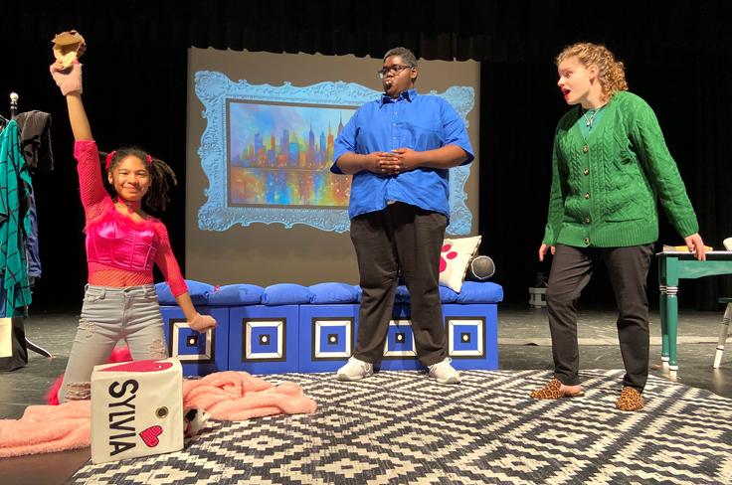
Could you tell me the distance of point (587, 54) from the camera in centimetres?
206

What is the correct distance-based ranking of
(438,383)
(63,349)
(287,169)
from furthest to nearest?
(287,169), (63,349), (438,383)

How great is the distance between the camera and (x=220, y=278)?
5648 mm

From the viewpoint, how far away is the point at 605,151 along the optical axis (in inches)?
79.4

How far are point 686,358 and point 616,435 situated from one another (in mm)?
1955

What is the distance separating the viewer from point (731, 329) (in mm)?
4703

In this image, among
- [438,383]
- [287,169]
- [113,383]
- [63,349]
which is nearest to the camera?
[113,383]

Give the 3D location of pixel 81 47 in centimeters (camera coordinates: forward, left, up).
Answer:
(175, 87, 60)

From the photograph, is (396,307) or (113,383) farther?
(396,307)

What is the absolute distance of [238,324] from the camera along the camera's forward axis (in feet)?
8.32

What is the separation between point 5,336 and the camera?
231 cm

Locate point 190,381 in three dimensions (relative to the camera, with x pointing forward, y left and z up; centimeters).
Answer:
(206, 63, -50)

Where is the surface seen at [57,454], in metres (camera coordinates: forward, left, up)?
(1.45, 0.78, -0.54)

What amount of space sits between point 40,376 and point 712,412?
8.82 ft

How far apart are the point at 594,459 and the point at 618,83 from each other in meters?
1.36

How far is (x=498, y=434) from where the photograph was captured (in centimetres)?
162

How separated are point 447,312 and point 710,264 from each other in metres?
1.28

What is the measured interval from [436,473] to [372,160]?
1377 mm

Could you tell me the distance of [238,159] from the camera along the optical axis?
18.1 ft

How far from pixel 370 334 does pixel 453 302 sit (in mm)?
468

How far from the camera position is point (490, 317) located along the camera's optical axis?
2719mm

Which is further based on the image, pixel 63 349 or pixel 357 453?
pixel 63 349
